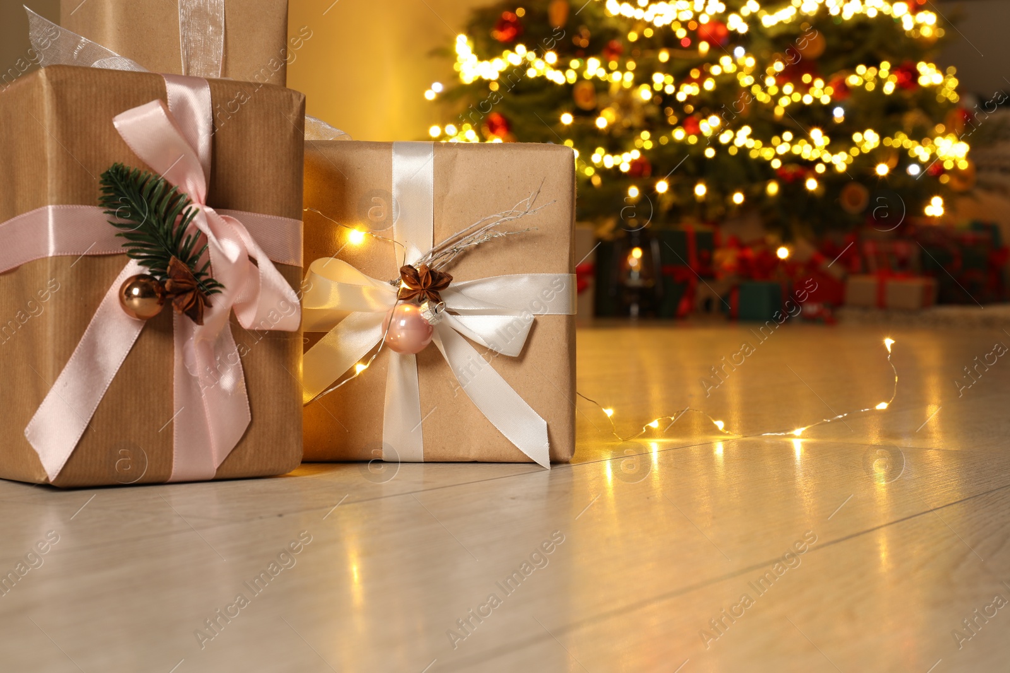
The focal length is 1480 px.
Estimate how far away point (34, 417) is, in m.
0.809
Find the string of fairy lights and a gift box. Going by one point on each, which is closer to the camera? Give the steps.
String of fairy lights: at (721, 425), depth ≈ 106.8 cm
Gift box: at (476, 302), depth ≈ 91.0 cm
Compare the depths: 91.0 < 106.8
Closer: gift box
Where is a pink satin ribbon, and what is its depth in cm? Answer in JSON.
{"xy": [194, 342], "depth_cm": 83.3}
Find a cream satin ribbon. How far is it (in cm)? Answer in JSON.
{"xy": [466, 315], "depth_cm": 91.3}
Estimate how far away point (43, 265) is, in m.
0.809
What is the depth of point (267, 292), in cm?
84.5
